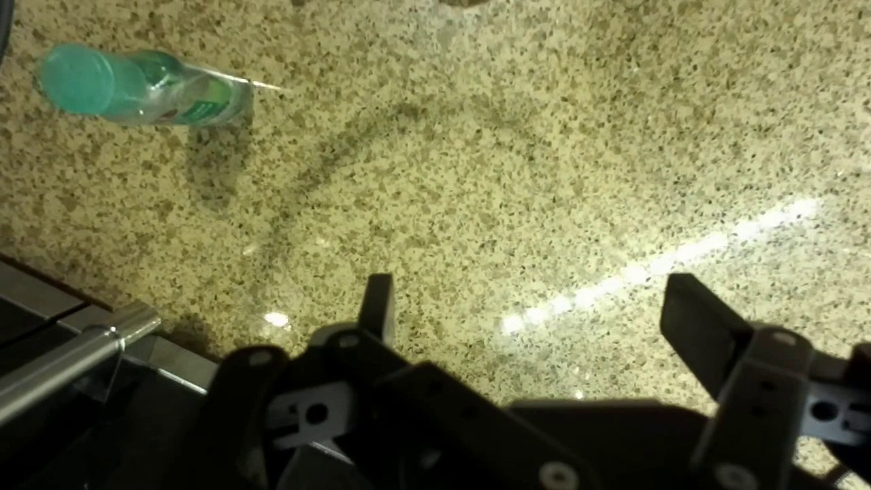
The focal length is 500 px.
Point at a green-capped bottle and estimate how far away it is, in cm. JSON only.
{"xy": [150, 84], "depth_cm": 19.2}
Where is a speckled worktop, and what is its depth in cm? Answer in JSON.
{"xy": [476, 190], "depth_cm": 28.7}
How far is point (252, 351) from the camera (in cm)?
10.7
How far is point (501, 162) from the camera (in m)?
0.284
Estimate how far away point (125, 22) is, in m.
0.275
